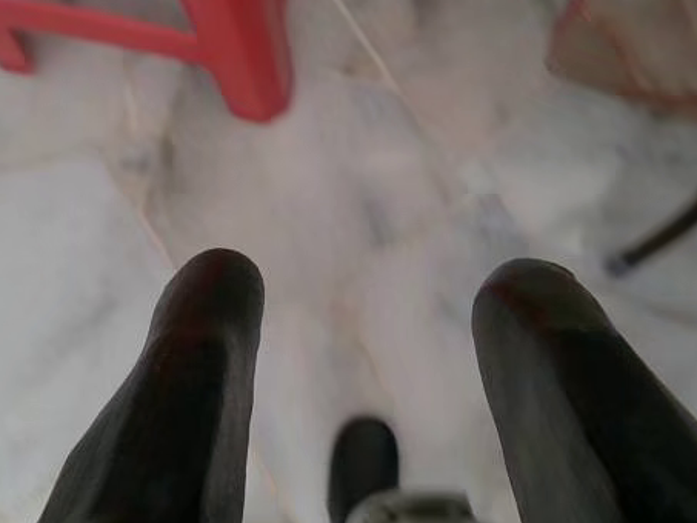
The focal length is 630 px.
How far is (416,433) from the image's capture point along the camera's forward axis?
0.649 meters

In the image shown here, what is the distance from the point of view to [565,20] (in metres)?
0.398

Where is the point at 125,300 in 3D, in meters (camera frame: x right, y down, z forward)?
(-0.239, 0.042, 0.658)

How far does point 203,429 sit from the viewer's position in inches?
2.47

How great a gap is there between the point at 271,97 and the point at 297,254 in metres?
0.166

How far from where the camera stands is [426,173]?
689mm

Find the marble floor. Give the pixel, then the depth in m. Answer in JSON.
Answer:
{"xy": [13, 299], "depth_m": 0.655}

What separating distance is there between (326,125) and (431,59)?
0.464ft

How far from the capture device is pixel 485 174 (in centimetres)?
69.2

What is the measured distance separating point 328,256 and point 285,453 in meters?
0.210

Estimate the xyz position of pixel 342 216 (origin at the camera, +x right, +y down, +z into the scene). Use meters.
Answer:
(-0.008, -0.049, 0.679)

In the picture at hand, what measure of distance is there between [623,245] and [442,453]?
29.8cm

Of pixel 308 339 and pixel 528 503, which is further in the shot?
pixel 308 339

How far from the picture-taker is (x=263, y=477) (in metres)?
0.637

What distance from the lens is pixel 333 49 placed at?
0.705m

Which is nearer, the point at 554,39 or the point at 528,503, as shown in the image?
the point at 528,503

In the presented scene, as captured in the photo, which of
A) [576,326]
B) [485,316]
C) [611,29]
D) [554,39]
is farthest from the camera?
[554,39]

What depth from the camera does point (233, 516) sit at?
0.075 m
